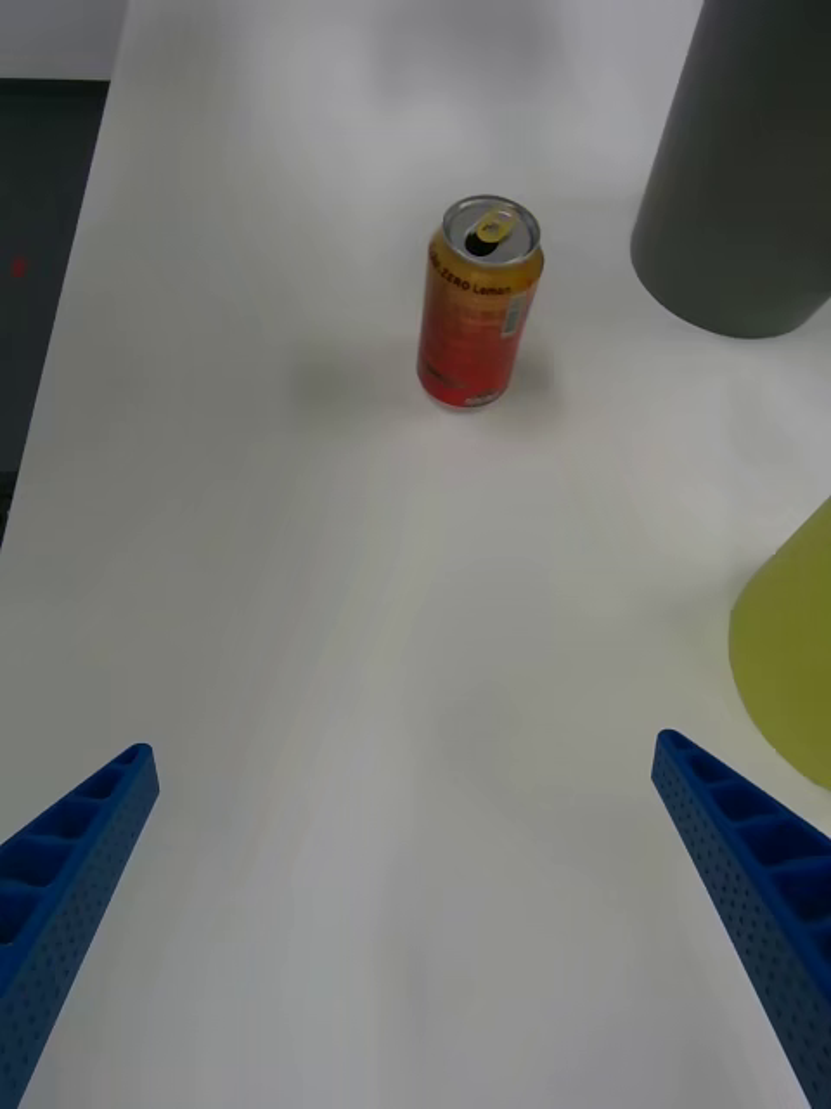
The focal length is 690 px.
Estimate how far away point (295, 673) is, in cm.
37.8
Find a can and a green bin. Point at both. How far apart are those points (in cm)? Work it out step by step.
Can: at (476, 302), depth ~ 37.4 cm
Green bin: at (786, 648), depth ~ 34.9 cm
Difference across the image ~ 24.5 cm
Depth difference = 37.4 - 34.9 = 2.5 cm
Distance = sqrt(difference across the image**2 + depth difference**2) = sqrt(24.5**2 + 2.5**2) = 24.6 cm
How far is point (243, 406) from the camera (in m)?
0.45
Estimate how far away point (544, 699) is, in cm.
38.5
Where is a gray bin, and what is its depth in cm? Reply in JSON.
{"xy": [745, 163], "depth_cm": 40.8}
